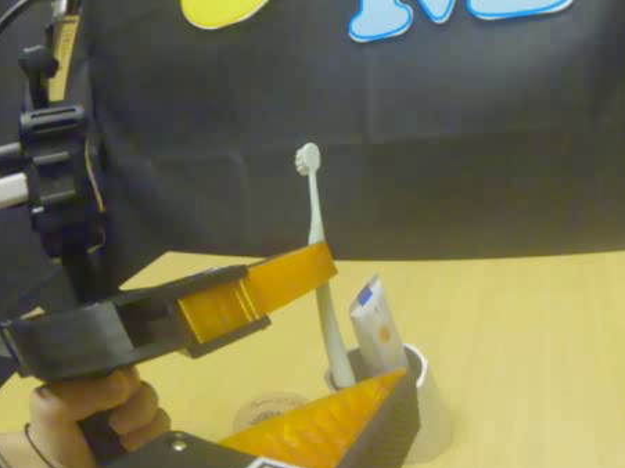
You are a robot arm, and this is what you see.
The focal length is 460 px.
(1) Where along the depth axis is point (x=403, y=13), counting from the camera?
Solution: 57.4 centimetres.
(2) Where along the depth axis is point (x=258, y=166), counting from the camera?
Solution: 82.3 centimetres.
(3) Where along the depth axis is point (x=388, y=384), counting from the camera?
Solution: 14.6 centimetres.
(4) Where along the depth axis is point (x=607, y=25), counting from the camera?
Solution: 40.7 centimetres.
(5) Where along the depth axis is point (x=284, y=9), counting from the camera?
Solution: 67.9 centimetres.
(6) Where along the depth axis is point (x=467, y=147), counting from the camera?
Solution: 59.0 centimetres.
